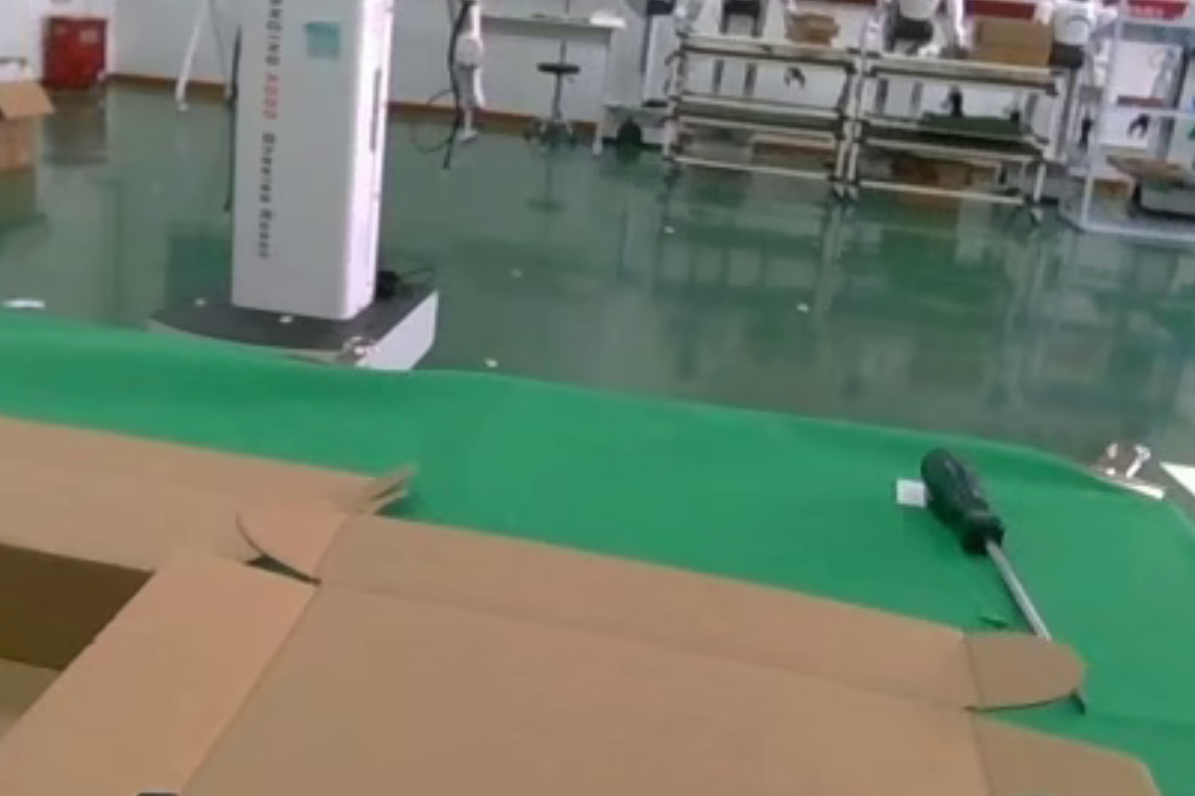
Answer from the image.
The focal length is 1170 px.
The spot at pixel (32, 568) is 38mm above the table.
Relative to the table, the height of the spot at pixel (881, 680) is 55mm.
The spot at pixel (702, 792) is 51mm above the table.
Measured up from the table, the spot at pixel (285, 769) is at 51mm.
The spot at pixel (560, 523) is 0mm above the table.
